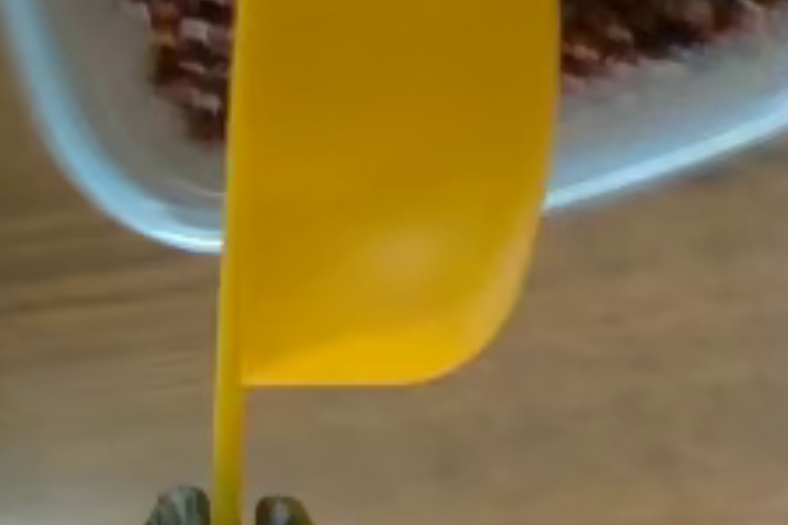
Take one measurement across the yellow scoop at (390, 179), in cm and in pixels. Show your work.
True span: about 2.9 cm
Edges: (228, 167), (542, 191)
Span in the image = sqrt((542 - 228)^2 + (191 - 167)^2) = 315 px
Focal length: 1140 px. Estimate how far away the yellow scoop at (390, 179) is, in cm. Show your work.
Depth = focal length * true span / span in the image = 1140 * 2.9 / 315 = 10.5 cm
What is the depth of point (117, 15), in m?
0.230
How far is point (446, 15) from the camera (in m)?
0.102
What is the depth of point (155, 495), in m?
0.320
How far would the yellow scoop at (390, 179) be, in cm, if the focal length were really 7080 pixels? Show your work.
Depth = focal length * true span / span in the image = 7080 * 2.9 / 315 = 65.2 cm
